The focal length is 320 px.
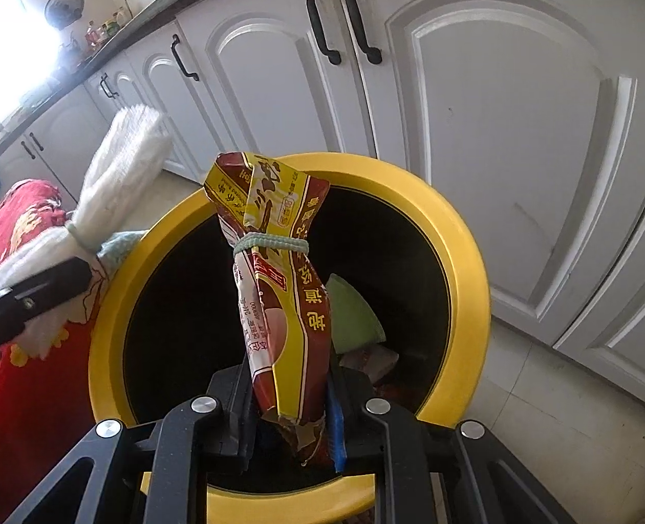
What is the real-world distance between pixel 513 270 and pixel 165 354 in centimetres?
48.4

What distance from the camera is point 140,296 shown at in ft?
0.755

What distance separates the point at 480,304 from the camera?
141 millimetres

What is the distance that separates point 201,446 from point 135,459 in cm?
1.8

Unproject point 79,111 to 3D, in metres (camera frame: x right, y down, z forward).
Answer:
(-1.254, -0.816, 1.146)

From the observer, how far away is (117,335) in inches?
7.81

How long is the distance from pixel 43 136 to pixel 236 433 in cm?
183.5

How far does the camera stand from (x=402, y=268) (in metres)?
0.251

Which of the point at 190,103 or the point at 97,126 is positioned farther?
the point at 97,126

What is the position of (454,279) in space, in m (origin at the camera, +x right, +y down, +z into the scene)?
(0.072, 0.009, 0.162)

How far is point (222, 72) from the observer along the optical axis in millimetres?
520

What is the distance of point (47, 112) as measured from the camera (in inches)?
39.51

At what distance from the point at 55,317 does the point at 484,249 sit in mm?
520

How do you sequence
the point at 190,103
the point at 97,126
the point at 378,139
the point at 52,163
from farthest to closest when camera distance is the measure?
1. the point at 97,126
2. the point at 52,163
3. the point at 190,103
4. the point at 378,139

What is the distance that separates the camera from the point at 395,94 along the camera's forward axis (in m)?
0.356

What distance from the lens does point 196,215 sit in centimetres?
26.5

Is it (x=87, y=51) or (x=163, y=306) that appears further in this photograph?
(x=87, y=51)

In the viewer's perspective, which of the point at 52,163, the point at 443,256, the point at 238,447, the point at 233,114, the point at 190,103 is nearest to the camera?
the point at 238,447

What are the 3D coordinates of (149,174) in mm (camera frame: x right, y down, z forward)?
(-80, -41, 127)

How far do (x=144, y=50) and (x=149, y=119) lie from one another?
2.604 ft

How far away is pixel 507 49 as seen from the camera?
0.217m

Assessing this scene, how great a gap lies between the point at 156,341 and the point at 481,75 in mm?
412
